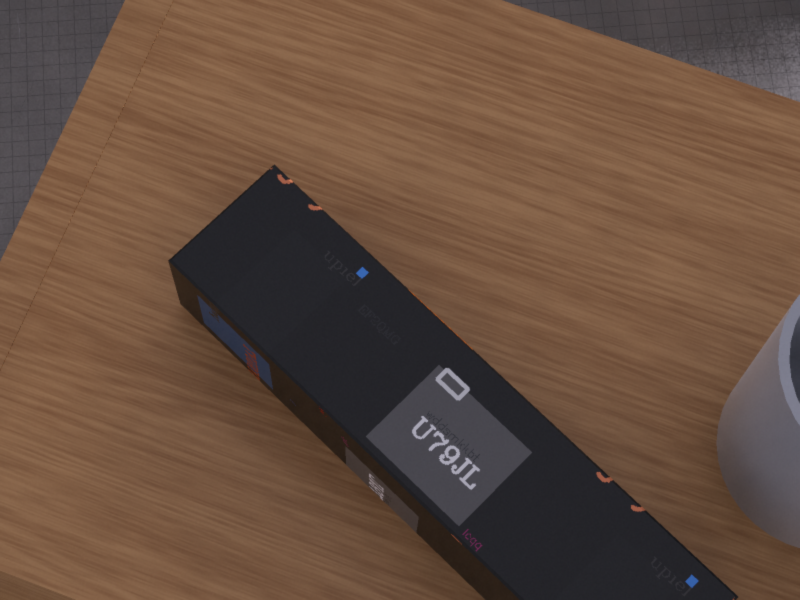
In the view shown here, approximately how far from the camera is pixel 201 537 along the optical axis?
0.555 metres

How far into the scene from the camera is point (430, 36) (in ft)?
2.009

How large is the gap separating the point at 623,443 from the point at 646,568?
6.3 centimetres

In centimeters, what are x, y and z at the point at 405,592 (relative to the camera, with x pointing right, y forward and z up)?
(0.2, 55.1, -8.9)

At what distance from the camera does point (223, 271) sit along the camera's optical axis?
539mm

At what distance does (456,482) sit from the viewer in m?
0.520

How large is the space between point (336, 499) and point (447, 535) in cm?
5.1

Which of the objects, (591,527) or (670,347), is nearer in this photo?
(591,527)

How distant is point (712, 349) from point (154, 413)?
0.583 feet

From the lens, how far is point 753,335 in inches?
22.83

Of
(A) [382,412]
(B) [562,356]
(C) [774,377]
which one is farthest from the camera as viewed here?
(B) [562,356]

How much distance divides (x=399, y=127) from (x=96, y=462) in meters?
0.148

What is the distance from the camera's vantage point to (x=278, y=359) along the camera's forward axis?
20.89 inches

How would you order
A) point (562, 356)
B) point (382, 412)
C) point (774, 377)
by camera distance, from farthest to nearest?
point (562, 356), point (382, 412), point (774, 377)

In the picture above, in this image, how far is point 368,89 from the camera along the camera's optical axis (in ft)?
1.986

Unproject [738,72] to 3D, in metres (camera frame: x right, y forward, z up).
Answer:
(0.216, 1.156, 0.145)

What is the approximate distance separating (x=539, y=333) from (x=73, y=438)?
15.0 cm

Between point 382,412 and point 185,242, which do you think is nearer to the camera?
point 382,412

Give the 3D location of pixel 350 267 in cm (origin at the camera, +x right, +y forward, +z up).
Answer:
(-1.5, 54.0, 1.0)

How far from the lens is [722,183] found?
59.7 centimetres

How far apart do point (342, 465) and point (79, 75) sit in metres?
0.641

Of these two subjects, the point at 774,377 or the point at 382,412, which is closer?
the point at 774,377

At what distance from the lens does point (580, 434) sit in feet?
1.864
